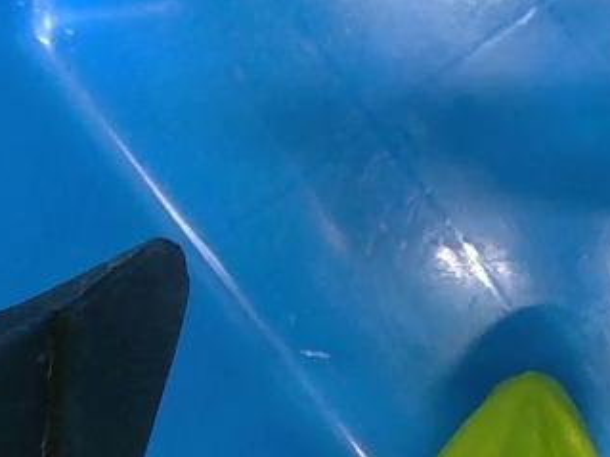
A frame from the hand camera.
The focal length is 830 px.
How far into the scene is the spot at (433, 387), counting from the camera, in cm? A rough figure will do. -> About 23 centimetres from the camera.
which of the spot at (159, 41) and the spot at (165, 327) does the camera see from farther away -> Looks like the spot at (159, 41).
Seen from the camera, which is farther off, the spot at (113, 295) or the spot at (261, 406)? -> Farther: the spot at (261, 406)
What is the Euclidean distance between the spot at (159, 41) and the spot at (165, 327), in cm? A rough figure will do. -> Straight line: 11 centimetres.
